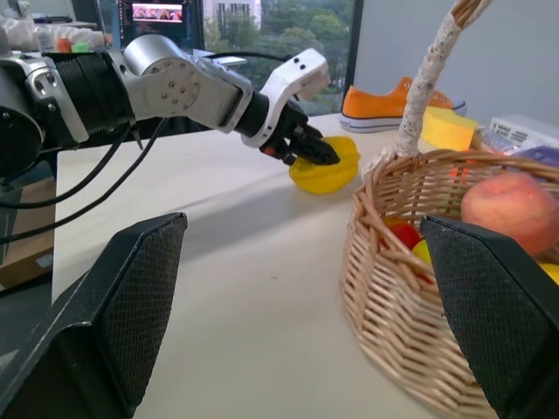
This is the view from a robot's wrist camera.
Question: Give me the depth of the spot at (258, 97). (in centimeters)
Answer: ~35.6 cm

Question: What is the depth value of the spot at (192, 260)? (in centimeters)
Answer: ~33.0 cm

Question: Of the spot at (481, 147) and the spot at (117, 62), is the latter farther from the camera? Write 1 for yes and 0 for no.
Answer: 0

